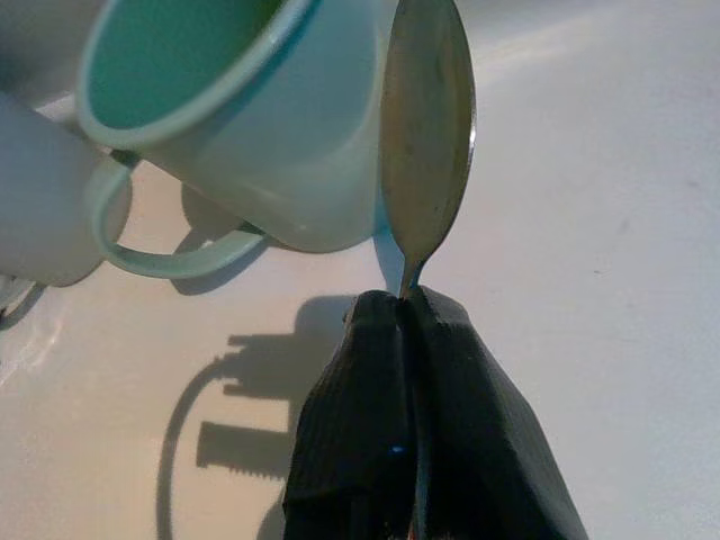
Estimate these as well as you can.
Work out how far the metal spoon located at 426,125 is from the camera's viewpoint. Round it.
11 cm
What's the as-the-crow-flies distance from the spot at 655,41 to the spot at 280,342? Round it.
16 cm
Checking: how far is the spot at 383,389 from my camera right now? Round it.
7 cm
